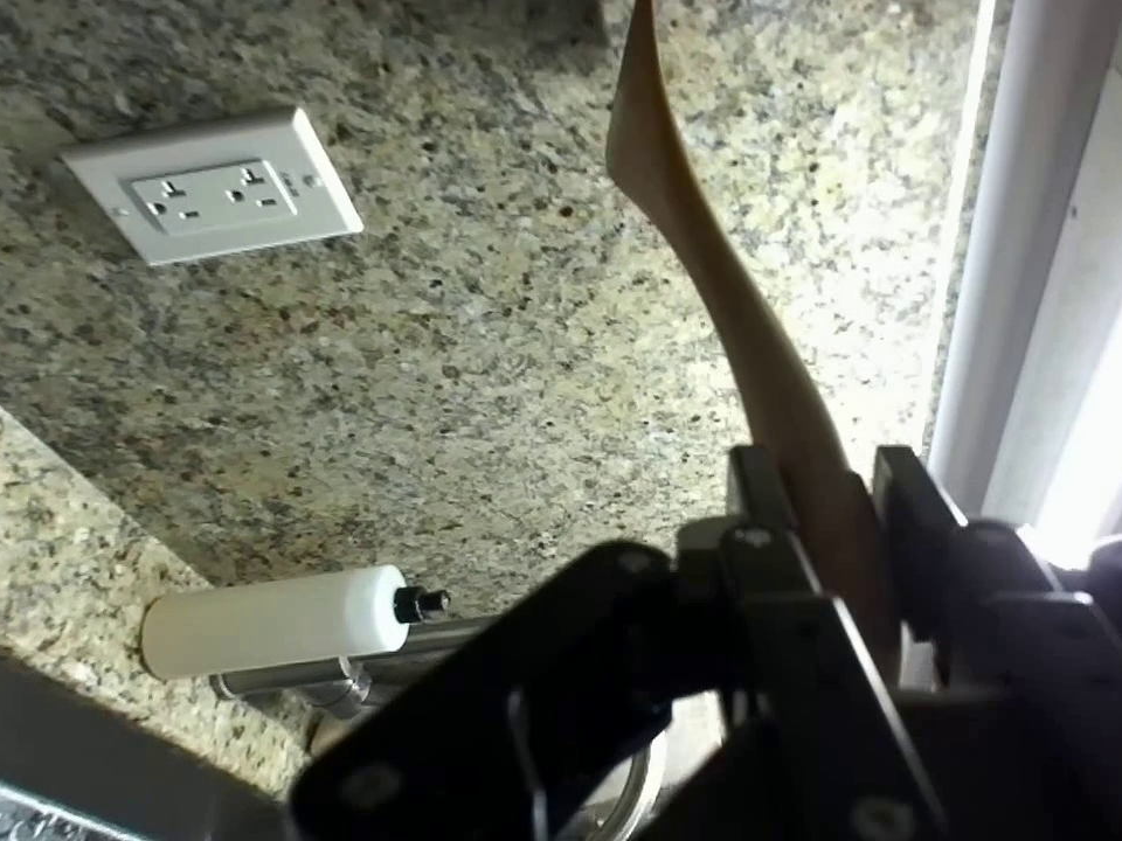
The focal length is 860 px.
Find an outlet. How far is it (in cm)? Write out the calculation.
Pixel: (215, 188)
Edges: (104, 208), (333, 168)
Span in the image = sqrt((333 - 104)**2 + (208 - 168)**2) = 232 px
Physical span ~ 11.2 cm
Distance = focal length * physical span / span in the image = 860 * 11.2 / 232 = 41.5 cm
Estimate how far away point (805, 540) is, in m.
0.148
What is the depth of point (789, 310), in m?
0.514
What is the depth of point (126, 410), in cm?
53.1
